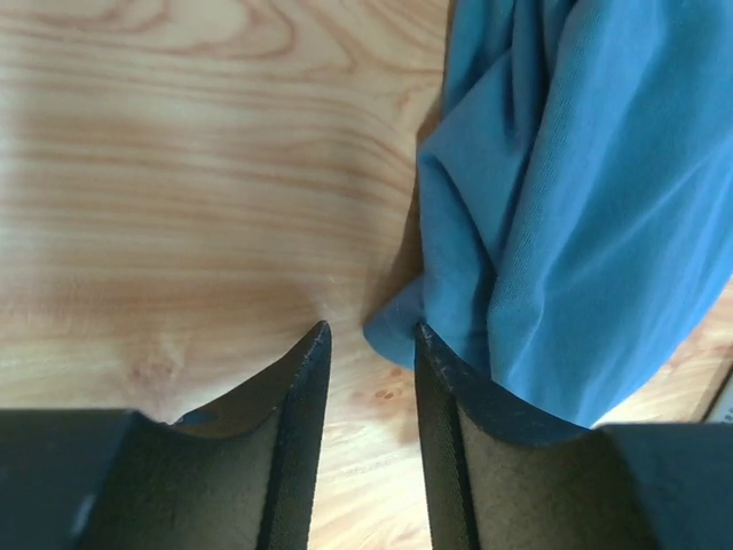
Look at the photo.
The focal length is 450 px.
### What depth does the camera see the point at (67, 143) at in centimetres?
I'd say 9.3 centimetres.

### Determine the distance from the point at (13, 230) to the point at (139, 329). Measure in centimetres.
Close to 3.6 centimetres.

### How much deeper does the point at (206, 221) sit in the image than the point at (526, 410) in centimetres?
Estimated 3.5 centimetres.

### What is the Euclidean distance between the point at (442, 419) and the point at (526, 410) in centimetres?
Roughly 1.9 centimetres in a straight line.

